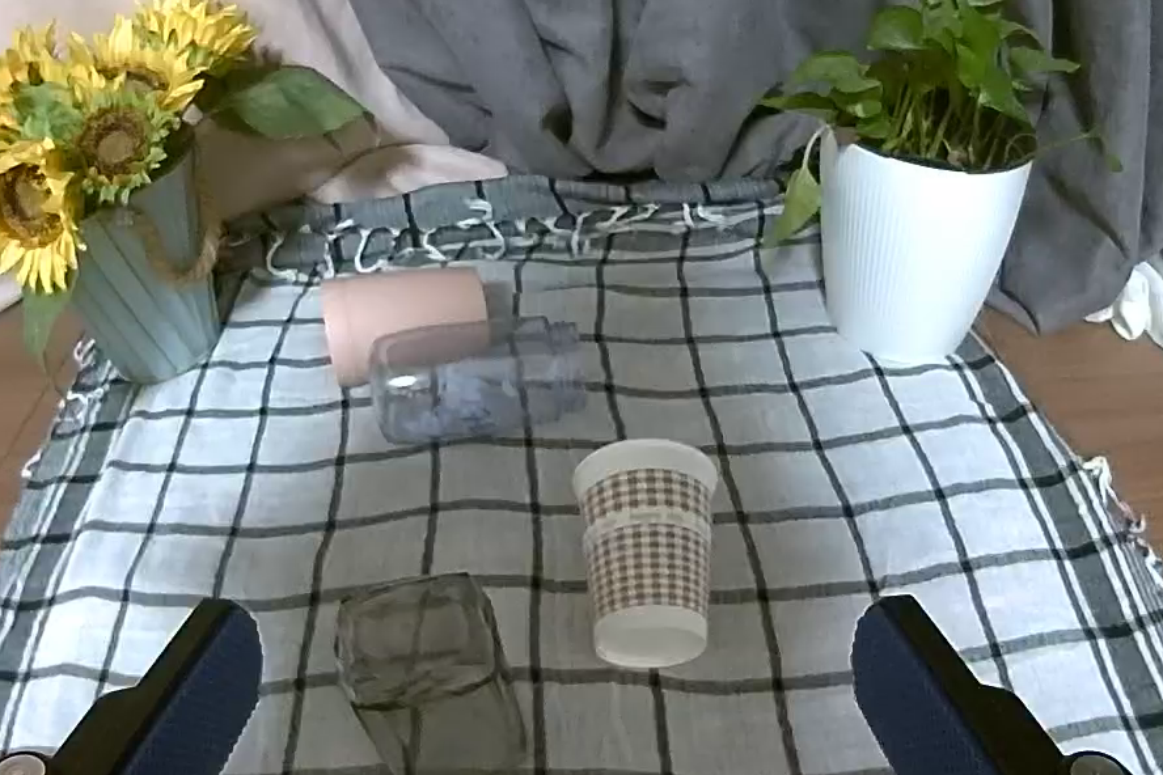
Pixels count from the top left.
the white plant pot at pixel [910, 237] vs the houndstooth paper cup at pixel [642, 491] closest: the houndstooth paper cup
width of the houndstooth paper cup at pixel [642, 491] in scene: 5.6 centimeters
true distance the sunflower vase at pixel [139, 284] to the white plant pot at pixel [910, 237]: 49.4 centimeters
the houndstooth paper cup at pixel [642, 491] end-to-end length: 10.6 centimeters
